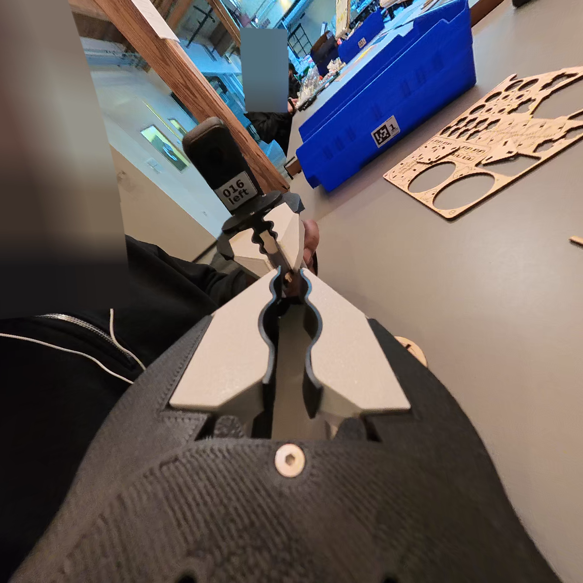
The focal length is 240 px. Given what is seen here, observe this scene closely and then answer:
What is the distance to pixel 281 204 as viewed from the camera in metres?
0.231

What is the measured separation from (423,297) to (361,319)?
142mm

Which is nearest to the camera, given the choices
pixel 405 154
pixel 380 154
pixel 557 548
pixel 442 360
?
pixel 557 548

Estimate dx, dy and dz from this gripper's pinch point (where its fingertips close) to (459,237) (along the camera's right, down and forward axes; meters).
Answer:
(0.151, -0.034, 0.068)

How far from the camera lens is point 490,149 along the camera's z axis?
10.19 inches

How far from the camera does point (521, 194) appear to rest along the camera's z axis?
0.676 ft

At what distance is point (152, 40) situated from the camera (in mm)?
1389

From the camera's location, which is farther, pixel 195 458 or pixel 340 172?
pixel 340 172

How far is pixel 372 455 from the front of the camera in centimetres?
5.1

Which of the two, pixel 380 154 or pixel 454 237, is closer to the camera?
pixel 454 237

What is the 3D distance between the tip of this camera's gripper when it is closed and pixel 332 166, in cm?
37.2

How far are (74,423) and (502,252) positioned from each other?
1.164ft

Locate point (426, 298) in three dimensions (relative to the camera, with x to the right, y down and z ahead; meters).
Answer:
(0.113, 0.006, 0.205)

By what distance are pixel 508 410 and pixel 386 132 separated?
17.11 inches

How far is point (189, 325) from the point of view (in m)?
0.324

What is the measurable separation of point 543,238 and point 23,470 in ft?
1.281

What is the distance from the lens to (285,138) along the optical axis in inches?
74.41

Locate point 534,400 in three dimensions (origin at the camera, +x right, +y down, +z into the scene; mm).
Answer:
(126, 57, 127)

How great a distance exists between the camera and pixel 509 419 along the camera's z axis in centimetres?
13.0

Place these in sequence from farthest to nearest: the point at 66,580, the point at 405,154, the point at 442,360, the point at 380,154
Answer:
the point at 380,154, the point at 405,154, the point at 442,360, the point at 66,580

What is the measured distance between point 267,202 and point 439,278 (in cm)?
17.1

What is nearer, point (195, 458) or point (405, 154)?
point (195, 458)

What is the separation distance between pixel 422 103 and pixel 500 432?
0.456 metres

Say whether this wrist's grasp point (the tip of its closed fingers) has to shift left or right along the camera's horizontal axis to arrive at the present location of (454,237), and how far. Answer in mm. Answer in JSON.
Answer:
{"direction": "right", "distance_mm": 149}

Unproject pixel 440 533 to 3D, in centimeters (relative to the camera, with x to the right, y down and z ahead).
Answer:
(2.5, 4.0, 4.1)

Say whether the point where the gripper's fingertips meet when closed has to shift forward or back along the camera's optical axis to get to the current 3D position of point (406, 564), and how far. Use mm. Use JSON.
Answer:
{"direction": "back", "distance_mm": 115}

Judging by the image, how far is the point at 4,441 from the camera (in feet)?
0.544
